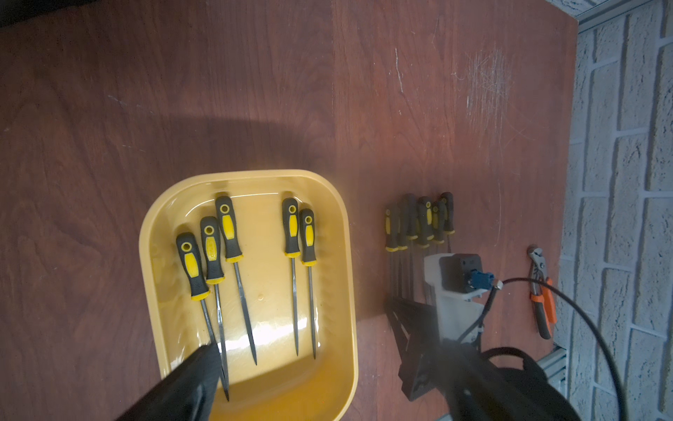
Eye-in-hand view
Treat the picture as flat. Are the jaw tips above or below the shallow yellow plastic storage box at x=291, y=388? above
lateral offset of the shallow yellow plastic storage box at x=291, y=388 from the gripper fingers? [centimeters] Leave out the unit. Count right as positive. -4.7
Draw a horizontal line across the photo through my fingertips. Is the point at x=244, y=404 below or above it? below
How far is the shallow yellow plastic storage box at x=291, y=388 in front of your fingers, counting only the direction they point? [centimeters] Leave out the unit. 9.6
